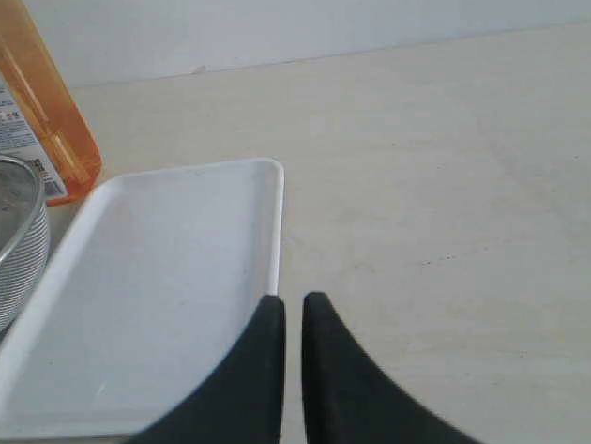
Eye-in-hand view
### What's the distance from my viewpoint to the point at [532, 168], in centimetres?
39.9 centimetres

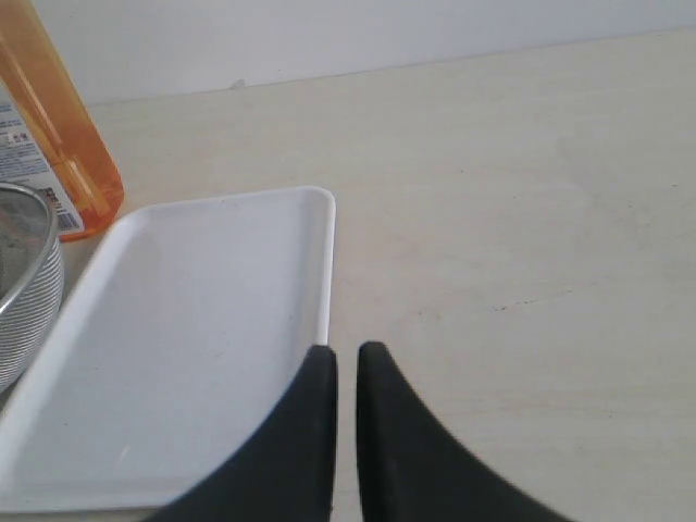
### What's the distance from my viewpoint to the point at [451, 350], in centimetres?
32.0 centimetres

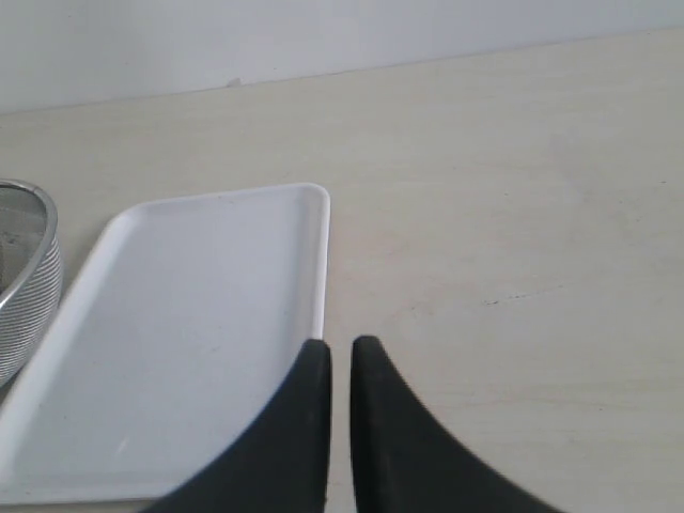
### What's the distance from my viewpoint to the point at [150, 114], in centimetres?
68.1 centimetres

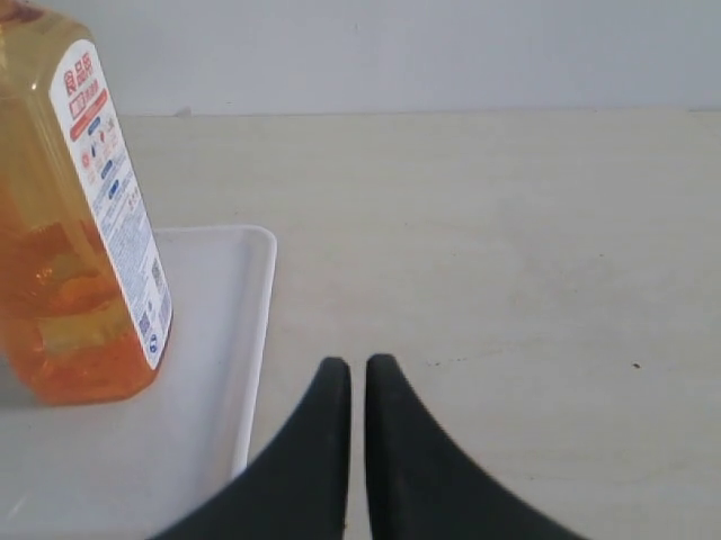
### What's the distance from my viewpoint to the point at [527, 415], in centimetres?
31.2 centimetres

